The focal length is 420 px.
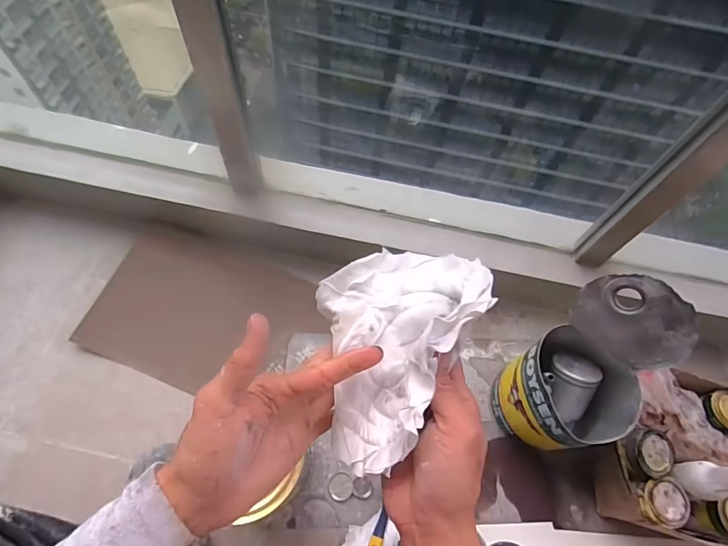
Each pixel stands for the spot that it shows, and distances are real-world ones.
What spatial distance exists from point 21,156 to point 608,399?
1.18 metres

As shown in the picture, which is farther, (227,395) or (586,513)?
(586,513)

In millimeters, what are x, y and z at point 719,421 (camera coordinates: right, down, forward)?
(596, 249, 697)

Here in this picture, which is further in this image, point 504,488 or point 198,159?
point 198,159

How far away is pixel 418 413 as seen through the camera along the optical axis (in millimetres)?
257

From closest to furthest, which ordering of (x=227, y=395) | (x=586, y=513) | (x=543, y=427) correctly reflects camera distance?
(x=227, y=395) → (x=543, y=427) → (x=586, y=513)

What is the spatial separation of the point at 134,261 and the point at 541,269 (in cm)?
79.8

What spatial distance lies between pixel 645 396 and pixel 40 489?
999mm

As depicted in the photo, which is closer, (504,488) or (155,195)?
(504,488)

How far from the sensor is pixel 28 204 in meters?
0.85

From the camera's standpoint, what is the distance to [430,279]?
33.4 cm

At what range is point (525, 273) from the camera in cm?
82.5

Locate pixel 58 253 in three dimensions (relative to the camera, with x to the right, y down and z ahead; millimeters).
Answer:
(-620, -40, 844)

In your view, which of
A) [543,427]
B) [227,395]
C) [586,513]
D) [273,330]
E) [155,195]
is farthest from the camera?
[273,330]

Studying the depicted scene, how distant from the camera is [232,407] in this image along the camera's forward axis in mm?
256

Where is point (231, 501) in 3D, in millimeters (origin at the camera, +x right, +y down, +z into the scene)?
(-86, 147, 268)

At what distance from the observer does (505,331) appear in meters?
0.85

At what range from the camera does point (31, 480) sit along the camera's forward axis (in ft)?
2.18

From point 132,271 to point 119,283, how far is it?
0.03 meters

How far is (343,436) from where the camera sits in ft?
1.09

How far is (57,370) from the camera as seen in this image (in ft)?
2.49

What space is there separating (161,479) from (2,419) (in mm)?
685

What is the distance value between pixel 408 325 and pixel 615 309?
1.391ft
